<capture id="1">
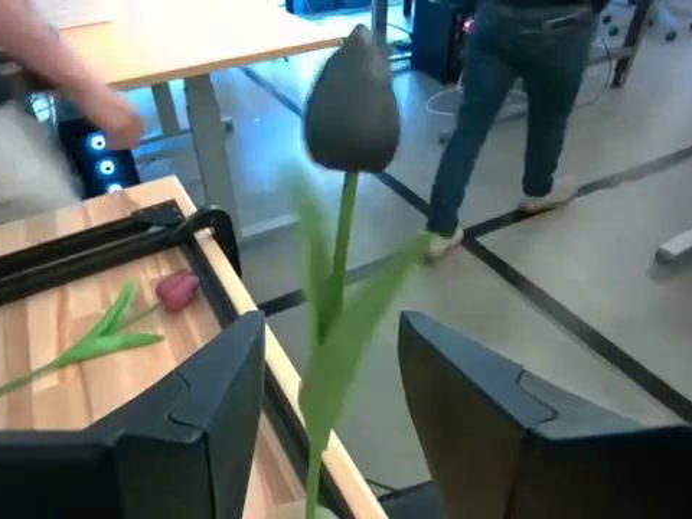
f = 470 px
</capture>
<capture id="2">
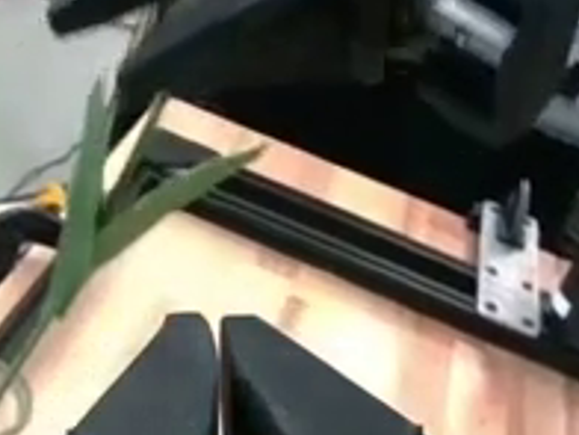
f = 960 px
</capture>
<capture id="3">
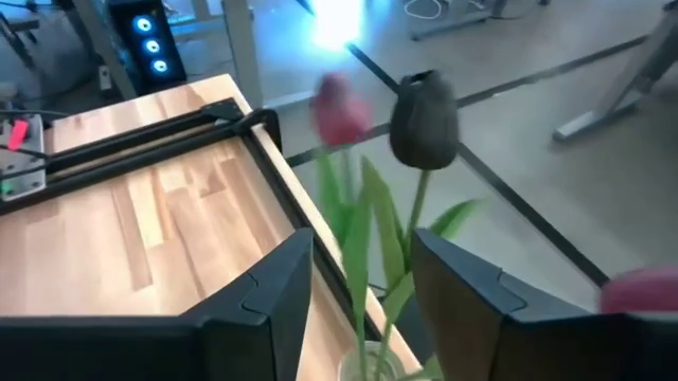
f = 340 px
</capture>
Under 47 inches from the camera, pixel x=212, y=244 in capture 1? yep
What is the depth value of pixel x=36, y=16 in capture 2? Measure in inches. It's 116.0 inches away.
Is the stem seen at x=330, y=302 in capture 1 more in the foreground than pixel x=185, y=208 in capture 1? yep
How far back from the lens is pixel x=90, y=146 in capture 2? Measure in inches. Close to 14.2 inches.
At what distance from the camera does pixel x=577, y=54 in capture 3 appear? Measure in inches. Approximately 93.6 inches.
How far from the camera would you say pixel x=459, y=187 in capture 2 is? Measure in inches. I'd estimate 41.9 inches.
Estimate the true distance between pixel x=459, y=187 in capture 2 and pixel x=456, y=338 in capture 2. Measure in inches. They're about 12.6 inches apart.
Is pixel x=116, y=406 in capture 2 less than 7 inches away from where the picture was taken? yep
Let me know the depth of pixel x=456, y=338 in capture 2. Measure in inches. About 30.5 inches from the camera.
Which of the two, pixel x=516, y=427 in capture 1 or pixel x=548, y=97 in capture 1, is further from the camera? Pixel x=548, y=97 in capture 1 is farther.
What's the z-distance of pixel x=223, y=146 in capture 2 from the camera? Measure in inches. 34.9 inches or so.
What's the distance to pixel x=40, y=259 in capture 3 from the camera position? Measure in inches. It's about 17.2 inches away.
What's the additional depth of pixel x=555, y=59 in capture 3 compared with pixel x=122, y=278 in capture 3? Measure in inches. 75.4 inches behind.
